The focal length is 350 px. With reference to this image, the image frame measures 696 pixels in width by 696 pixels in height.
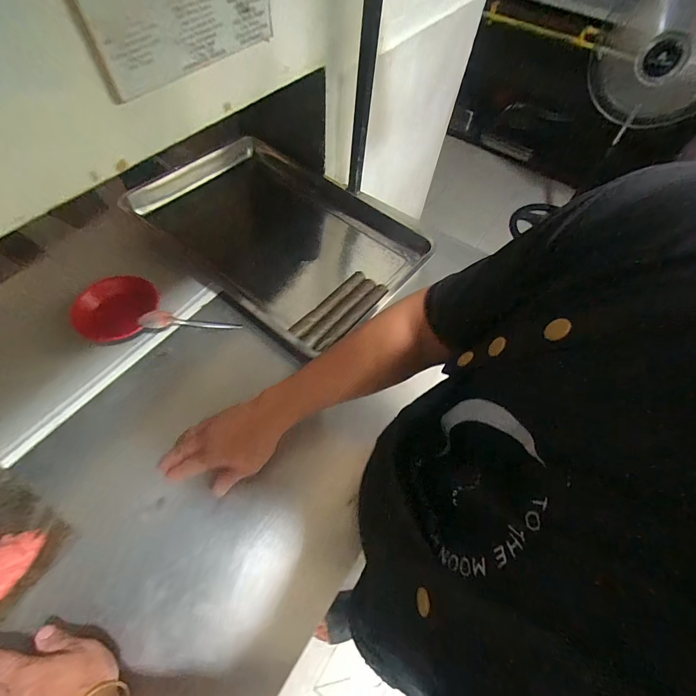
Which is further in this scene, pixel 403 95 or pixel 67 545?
pixel 403 95

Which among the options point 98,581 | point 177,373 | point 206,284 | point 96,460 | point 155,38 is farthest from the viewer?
point 206,284

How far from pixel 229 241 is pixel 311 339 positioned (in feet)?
1.529

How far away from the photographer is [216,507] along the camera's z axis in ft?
1.610

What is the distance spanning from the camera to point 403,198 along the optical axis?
1599 millimetres

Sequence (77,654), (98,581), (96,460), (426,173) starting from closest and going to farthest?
1. (77,654)
2. (98,581)
3. (96,460)
4. (426,173)

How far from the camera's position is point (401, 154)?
4.343ft

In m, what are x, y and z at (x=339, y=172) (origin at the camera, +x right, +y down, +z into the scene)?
(-0.024, -0.500, 0.985)

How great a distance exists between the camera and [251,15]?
0.478 meters

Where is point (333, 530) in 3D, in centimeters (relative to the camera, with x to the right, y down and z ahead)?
(-2.0, 26.4, 50.1)

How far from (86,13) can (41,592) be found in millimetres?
663

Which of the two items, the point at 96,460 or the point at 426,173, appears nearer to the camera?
the point at 96,460

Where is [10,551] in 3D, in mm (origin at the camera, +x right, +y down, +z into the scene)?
(-422, 254, 433)

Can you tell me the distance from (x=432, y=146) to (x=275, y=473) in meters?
1.345

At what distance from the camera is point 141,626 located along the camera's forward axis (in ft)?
1.396

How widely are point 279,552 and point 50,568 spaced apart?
294 millimetres

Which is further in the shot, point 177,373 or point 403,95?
point 403,95

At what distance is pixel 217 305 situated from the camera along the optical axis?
0.671 m

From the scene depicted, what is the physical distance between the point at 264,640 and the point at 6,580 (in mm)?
322

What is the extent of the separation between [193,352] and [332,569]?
1.347ft

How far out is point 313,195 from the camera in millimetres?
825

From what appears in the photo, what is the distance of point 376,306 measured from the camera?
26.16 inches

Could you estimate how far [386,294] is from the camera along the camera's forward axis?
2.229ft
